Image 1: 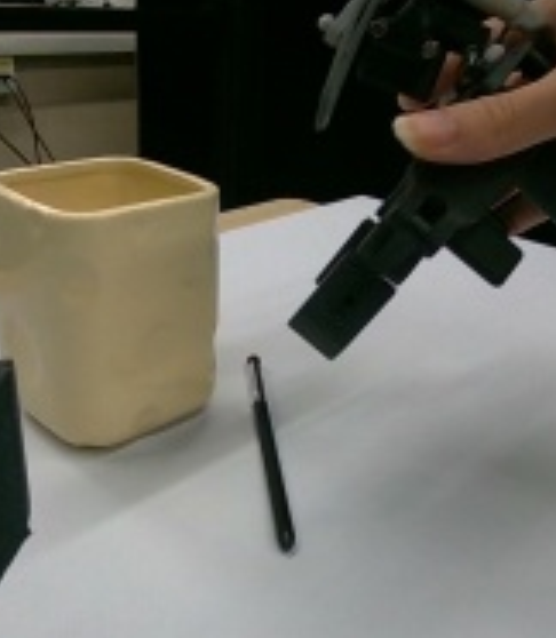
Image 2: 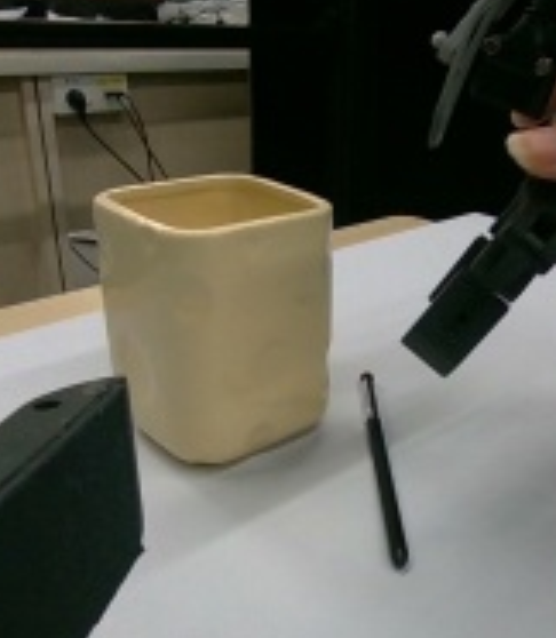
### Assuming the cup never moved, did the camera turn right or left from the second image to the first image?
Right.

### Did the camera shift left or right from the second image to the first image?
Right.

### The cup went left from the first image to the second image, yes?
No.

